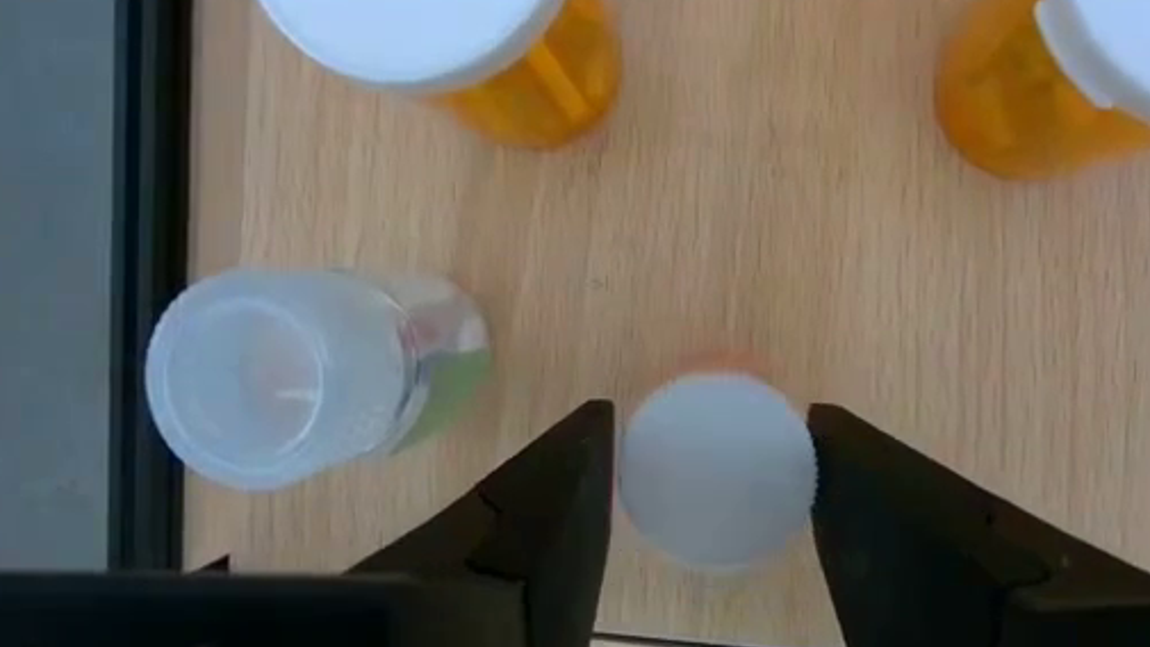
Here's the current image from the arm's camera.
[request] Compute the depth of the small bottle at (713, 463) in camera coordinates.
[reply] From where the picture was taken, the small bottle at (713, 463) is about 0.09 m away.
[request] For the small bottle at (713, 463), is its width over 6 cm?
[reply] no
